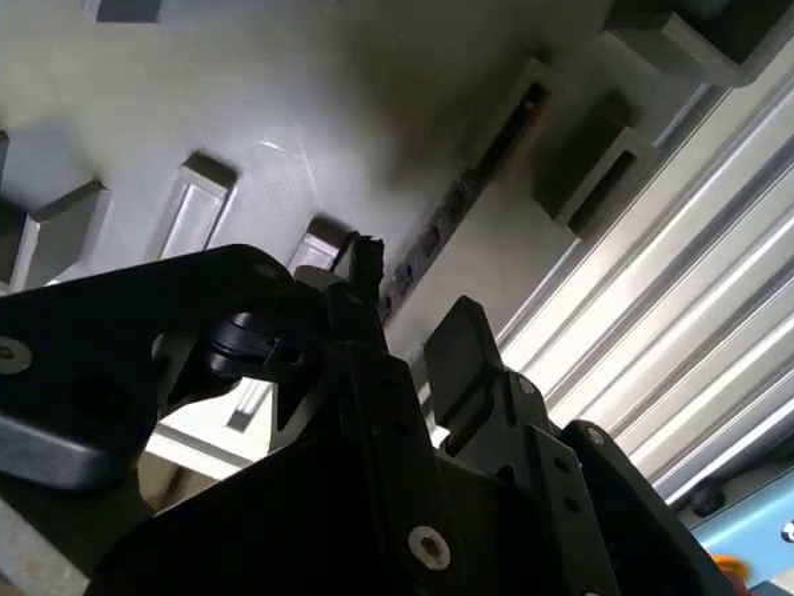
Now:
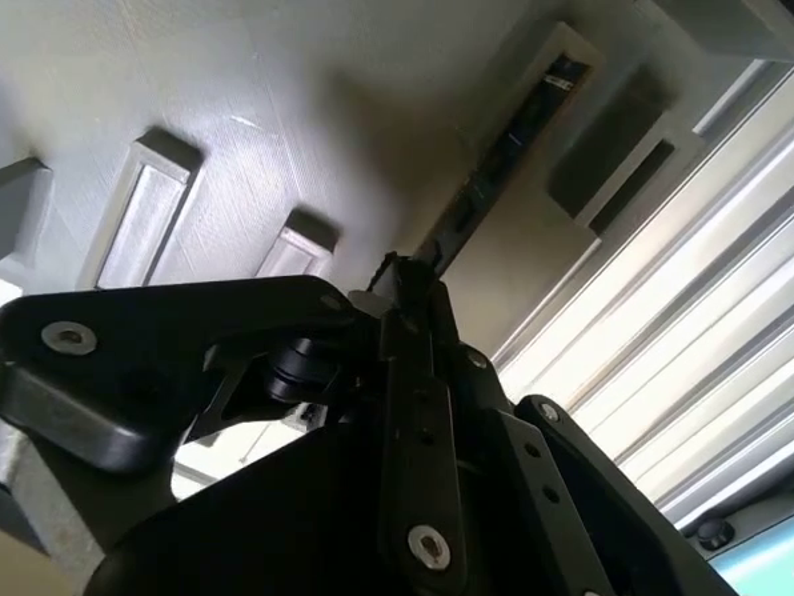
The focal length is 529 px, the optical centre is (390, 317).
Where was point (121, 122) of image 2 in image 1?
[170, 148]
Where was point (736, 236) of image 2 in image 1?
[703, 229]
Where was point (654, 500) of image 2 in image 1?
[647, 473]
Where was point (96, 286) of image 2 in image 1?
hidden
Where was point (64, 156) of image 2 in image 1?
[121, 178]
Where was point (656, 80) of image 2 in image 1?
[620, 98]
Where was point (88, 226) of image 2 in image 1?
[140, 237]
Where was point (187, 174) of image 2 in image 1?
[224, 190]
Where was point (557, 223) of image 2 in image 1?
[541, 222]
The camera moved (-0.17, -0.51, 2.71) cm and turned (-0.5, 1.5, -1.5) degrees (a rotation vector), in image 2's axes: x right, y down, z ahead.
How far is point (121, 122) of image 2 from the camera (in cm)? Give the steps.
Same point in image 1: (170, 148)
Lens distortion: small
With the camera's turn undone = (170, 148) rotated by (0.5, -1.5, 1.5) degrees = (158, 135)
Shift in x = 158 - 121 = 37 px
Pixels from centre = 158 - 390 = -232 px
Depth = (focal length * move right - pixels from centre * move ahead) / shift = (529 * (-0.17) - (-232) * 2.71) / 37 = (-89.93 - (-628.72)) / 37 = 538.79 / 37 = 14.6 cm
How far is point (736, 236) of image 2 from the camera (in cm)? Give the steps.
Same point in image 1: (703, 229)
Lens distortion: small
With the camera's turn undone = (703, 229) rotated by (0.5, -1.5, 1.5) degrees = (687, 234)
Shift in x = 687 - 736 = -49 px
Pixels from centre = 687 - 390 = 297 px
Depth = (focal length * move right - pixels from centre * move ahead) / shift = (529 * (-0.17) - 297 * 2.71) / (-49) = (-89.93 - 804.87) / (-49) = -894.8 / (-49) = 18.3 cm
